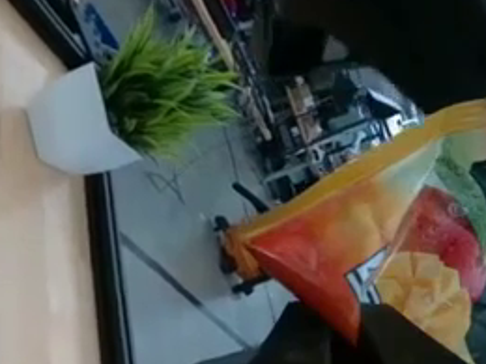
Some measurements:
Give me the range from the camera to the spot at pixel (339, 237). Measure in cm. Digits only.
9.9
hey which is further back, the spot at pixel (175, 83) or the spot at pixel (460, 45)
spot at pixel (175, 83)
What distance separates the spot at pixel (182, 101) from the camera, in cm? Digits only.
48.1
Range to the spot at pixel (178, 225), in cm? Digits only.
351.7
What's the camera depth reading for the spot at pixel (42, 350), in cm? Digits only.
39.3
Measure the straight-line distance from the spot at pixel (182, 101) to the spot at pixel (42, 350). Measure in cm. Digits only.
21.0
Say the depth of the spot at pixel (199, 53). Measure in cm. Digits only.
48.6
